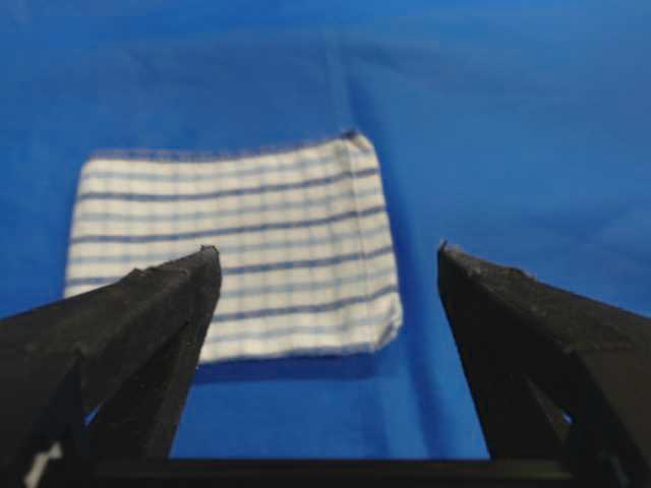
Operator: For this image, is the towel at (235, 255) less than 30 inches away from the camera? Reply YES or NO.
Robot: YES
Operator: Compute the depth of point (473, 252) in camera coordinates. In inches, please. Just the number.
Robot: 15
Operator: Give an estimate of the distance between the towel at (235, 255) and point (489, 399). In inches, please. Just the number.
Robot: 10
